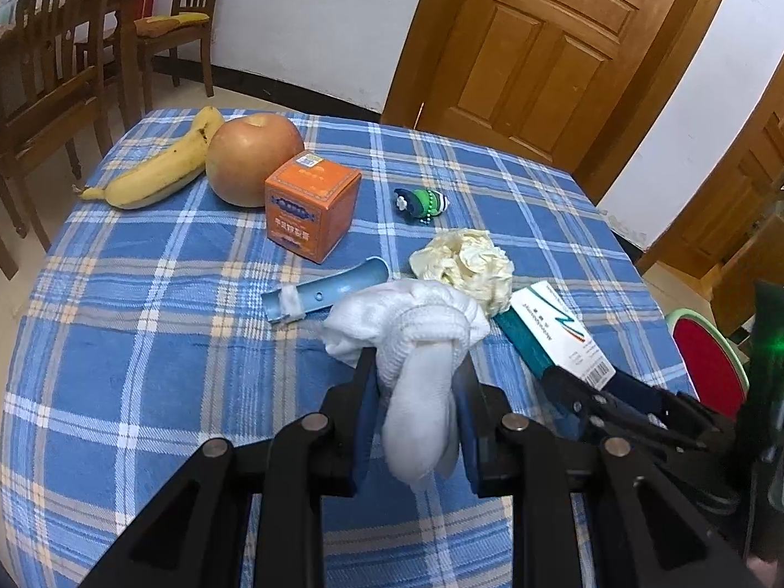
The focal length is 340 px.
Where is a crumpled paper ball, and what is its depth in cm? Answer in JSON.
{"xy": [468, 268], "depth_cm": 18.8}
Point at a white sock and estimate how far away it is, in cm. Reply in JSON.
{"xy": [419, 348], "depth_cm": 10.9}
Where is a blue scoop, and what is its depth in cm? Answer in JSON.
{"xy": [325, 289], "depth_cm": 19.2}
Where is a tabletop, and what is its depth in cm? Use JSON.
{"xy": [149, 348], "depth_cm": 13.4}
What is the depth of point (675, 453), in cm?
9.2
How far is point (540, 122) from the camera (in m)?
1.329
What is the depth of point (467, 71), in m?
1.290
